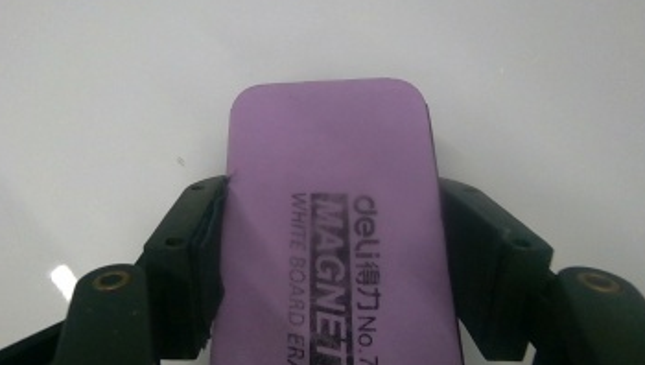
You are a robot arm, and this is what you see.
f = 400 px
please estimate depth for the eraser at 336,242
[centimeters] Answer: approximately 8.6 cm
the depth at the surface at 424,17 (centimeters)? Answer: approximately 15.5 cm
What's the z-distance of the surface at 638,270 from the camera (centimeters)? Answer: approximately 11.3 cm
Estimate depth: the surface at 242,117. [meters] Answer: approximately 0.104 m
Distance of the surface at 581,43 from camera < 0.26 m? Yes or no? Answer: yes
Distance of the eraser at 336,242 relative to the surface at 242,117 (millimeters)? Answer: approximately 42 mm
